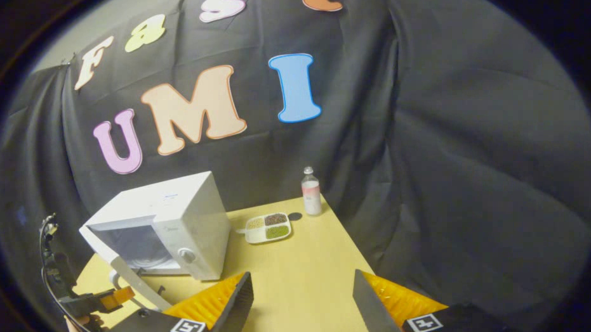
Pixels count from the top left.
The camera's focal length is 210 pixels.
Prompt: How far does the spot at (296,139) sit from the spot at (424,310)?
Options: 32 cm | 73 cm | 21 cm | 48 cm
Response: 73 cm

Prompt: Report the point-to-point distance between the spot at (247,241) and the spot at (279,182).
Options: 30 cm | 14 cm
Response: 30 cm

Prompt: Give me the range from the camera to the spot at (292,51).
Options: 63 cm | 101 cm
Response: 63 cm

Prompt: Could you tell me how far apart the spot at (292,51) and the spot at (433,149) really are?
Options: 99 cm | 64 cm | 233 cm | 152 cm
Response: 64 cm

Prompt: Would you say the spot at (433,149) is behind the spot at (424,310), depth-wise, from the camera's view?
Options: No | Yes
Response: Yes

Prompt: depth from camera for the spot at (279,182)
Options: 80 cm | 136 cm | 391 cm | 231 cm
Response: 80 cm

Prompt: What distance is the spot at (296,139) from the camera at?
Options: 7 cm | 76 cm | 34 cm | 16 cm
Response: 76 cm

